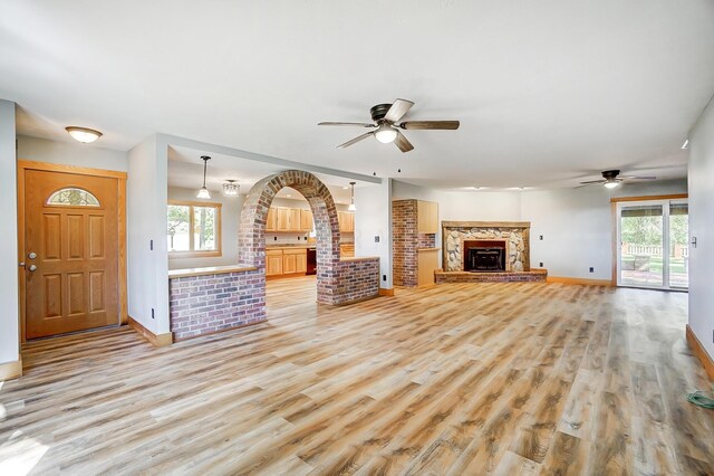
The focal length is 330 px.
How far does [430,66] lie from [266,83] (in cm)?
123

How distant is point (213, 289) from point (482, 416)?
11.2 ft

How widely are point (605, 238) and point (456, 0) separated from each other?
8485 millimetres

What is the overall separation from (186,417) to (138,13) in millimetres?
2476

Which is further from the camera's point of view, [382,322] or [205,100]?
[382,322]

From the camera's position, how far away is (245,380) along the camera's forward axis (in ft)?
9.28

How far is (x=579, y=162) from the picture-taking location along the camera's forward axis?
528 cm

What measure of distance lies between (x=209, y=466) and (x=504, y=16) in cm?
289

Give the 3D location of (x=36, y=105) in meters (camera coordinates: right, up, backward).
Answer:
(-2.89, 1.19, -2.94)

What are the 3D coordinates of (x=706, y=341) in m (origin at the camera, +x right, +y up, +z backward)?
(3.29, -0.97, -3.07)

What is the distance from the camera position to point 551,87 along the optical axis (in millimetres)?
2580

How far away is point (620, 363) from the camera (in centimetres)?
318

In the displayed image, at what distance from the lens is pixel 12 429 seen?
6.98 feet

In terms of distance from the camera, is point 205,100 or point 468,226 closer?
point 205,100

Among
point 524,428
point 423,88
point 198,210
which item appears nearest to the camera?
point 524,428

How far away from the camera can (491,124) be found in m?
3.43

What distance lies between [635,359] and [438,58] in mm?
3493

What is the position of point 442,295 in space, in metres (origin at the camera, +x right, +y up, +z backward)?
(1.75, -1.18, -6.72)

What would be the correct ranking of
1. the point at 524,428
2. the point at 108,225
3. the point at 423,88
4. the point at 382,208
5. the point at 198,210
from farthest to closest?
the point at 198,210
the point at 382,208
the point at 108,225
the point at 423,88
the point at 524,428

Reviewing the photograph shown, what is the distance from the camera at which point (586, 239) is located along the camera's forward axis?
26.9 feet

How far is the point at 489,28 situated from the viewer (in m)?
1.83

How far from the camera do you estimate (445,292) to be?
7.12 m

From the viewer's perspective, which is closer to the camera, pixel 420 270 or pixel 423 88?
pixel 423 88
